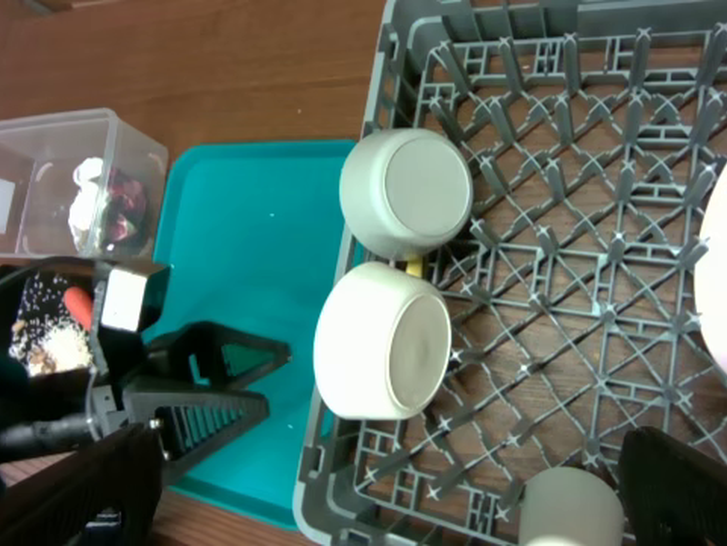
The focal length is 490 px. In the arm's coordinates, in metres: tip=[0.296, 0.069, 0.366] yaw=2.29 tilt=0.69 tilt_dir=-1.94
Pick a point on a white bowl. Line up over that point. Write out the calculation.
White bowl: pixel (382, 343)
Spot straight below the gripper: (539, 378)
Error right in the picture: about -0.093 m
Error up in the picture: about 0.027 m
Picture right, in the arm's axes = (cos(yaw), sin(yaw)) = (cos(2.29), sin(2.29)) = (-0.659, 0.752)
Picture up, in the arm's axes = (-sin(yaw), cos(yaw)) = (-0.752, -0.659)
Move = error right * picture right + error up * picture up = -0.093 * (-0.659, 0.752) + 0.027 * (-0.752, -0.659) = (0.041, -0.088) m
Target = tip + move = (0.296, 0.069) + (0.041, -0.088) = (0.337, -0.019) m
Distance to move = sqrt(0.041^2 + (-0.088)^2) = 0.097 m
Lined up before moving (within 0.02 m)? 0.097 >= 0.02, so no
